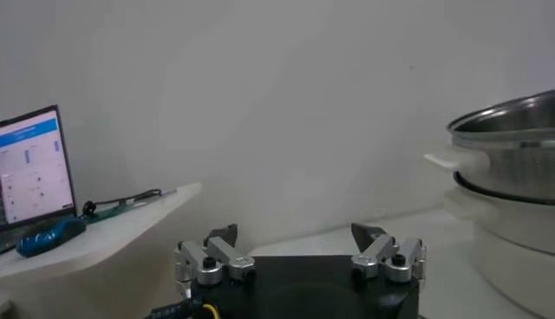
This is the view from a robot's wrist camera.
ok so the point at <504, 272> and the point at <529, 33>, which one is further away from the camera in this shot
the point at <529, 33>
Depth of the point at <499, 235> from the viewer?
32.7 cm
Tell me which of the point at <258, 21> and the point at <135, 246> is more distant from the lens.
the point at <135, 246>
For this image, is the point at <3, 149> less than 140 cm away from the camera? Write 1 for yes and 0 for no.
1
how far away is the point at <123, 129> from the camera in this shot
72.4 cm
